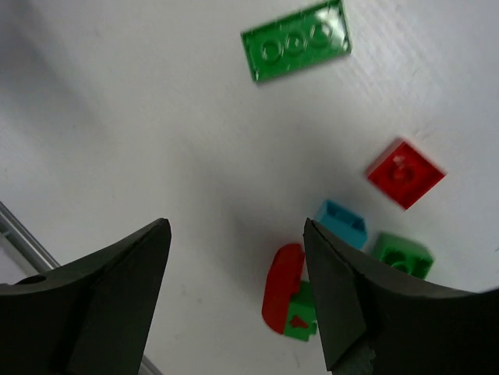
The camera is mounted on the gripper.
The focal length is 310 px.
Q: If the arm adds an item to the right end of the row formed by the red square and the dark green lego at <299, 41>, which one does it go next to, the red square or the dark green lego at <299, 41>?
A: the red square
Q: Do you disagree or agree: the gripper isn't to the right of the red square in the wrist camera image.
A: agree
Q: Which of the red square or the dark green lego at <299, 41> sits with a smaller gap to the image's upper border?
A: the dark green lego
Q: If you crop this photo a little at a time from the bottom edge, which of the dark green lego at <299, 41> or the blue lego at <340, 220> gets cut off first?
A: the blue lego
